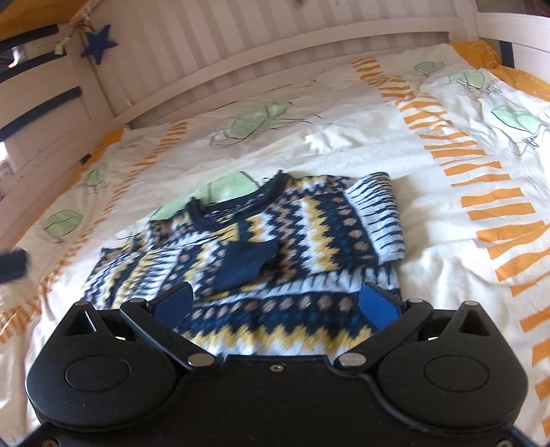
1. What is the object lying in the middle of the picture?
It is a patterned piece of clothing, folded up.
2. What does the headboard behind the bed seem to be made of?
It seems to be made of painted wood.
3. How far away does the sweater at <261, 240> sit from the point where this was shot in centimetres? Leave out the unit.
29.1
4. Is point <176, 397> located more distant from the camera compared to point <155, 123>?
No
5. Which of point <62, 196> and point <121, 145> is at the front, depth-wise?
point <62, 196>
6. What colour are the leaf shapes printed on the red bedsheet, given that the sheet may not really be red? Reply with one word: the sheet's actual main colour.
White
7. Checking: how far is point <307, 201> from my camera right now in centimetres? Leave out the unit.
30.3
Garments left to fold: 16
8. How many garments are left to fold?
There are 16 garments left to fold.
